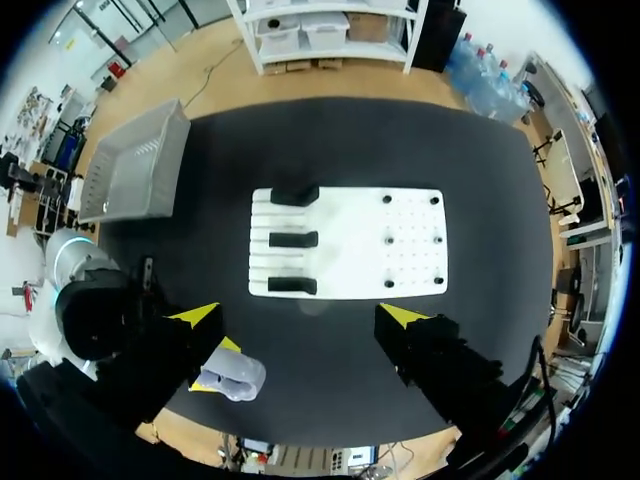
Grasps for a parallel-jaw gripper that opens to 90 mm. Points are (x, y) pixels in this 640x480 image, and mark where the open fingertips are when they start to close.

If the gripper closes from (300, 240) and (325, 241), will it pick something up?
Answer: No

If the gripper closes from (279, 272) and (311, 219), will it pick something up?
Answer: No

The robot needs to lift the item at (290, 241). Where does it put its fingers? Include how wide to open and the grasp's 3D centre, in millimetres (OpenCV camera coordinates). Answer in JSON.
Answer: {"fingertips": [[295, 226], [295, 255]], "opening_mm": 40, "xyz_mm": [-16, 10, 288]}

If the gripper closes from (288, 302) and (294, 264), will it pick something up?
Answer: Yes

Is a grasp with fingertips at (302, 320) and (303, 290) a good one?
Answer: No

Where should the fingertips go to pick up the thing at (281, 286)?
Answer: [[294, 268], [294, 298]]

